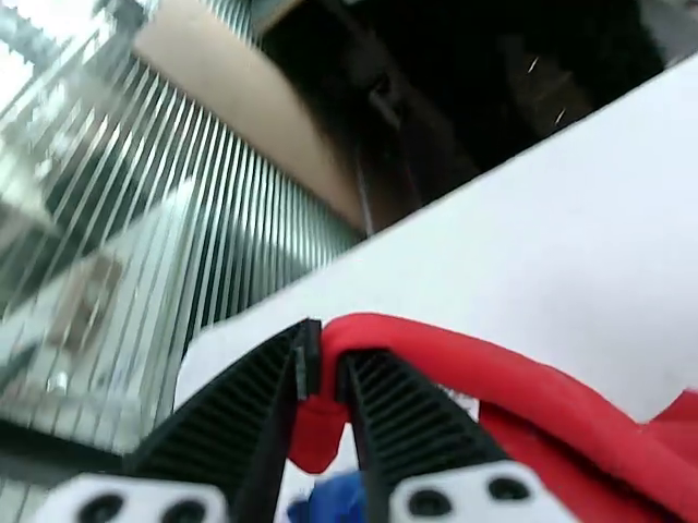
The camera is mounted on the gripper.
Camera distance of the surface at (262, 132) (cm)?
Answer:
Around 145.4 cm.
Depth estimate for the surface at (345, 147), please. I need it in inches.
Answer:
Around 75.3 in.
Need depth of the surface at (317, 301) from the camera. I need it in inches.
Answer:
Around 23.0 in.
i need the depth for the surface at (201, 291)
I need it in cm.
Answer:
Around 89.9 cm.
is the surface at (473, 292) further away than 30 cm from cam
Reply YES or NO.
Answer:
YES.
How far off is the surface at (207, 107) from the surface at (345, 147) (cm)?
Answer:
Around 72.5 cm.
